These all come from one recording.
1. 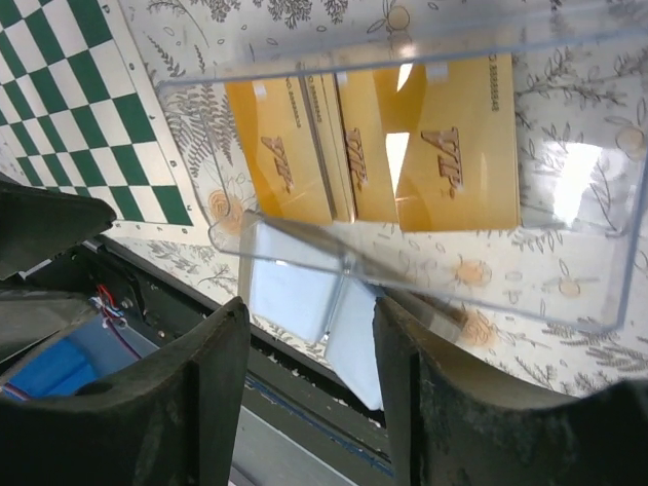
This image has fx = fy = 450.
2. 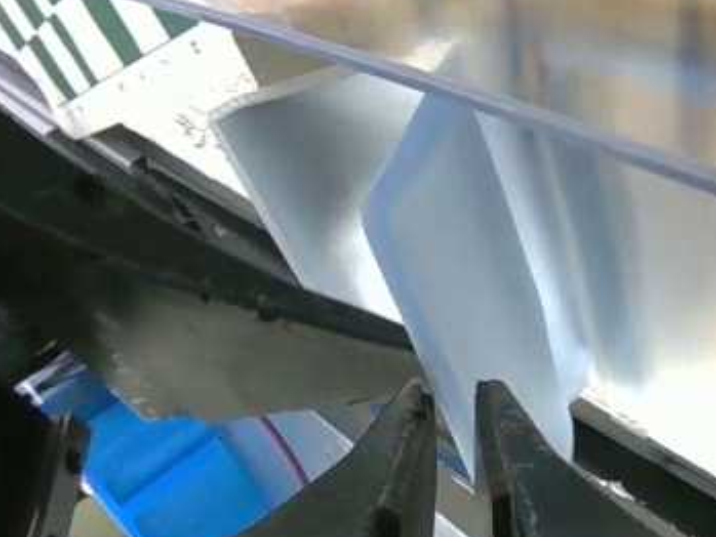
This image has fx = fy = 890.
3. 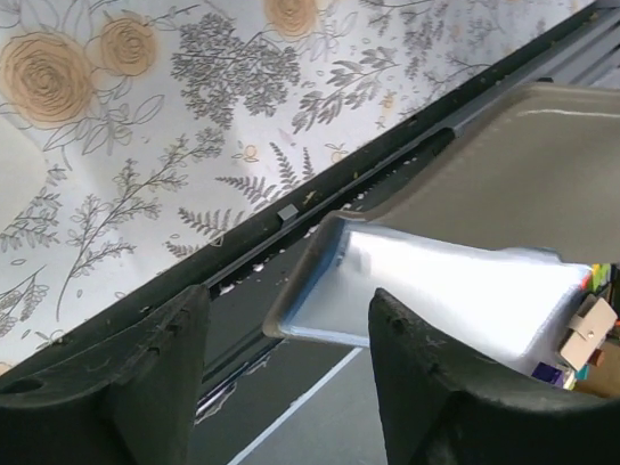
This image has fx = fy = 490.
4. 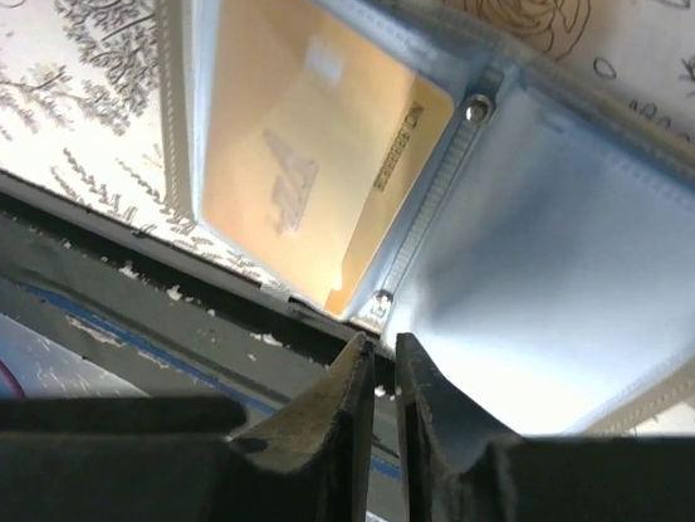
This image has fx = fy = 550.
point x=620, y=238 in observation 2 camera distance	19 cm
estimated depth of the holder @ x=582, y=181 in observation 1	19 cm
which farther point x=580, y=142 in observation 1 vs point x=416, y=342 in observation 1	Point x=580, y=142 in observation 1
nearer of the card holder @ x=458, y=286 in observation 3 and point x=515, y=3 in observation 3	The card holder @ x=458, y=286 in observation 3
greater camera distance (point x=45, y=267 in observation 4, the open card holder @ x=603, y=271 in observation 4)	Point x=45, y=267 in observation 4
